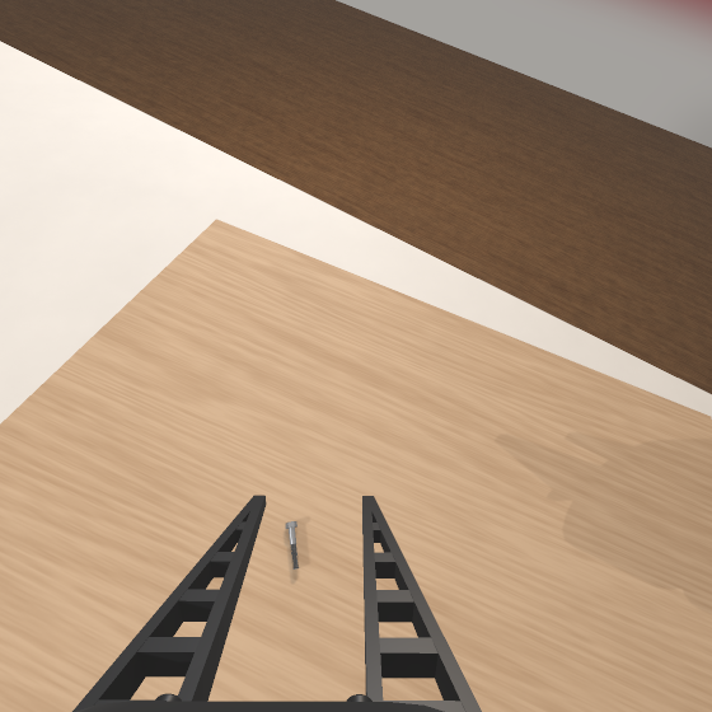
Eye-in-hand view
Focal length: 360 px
**Question:** How far would I have to move to get from the bolt at (293, 542) to the spot at (281, 368) in a straight line (millimetres)? Digits only.
**Answer:** 124

**Question:** Who's farther from the camera here, the bolt at (293, 542) or the spot at (471, 149)?
**Answer:** spot at (471, 149)

**Question:** Find the distance between the spot at (454, 633) and the camera. In millimetres, please. Digits only.
**Answer:** 207

**Question:** How far does the camera sit from the spot at (635, 315) (millimetres)? Digits only.
**Answer:** 1815

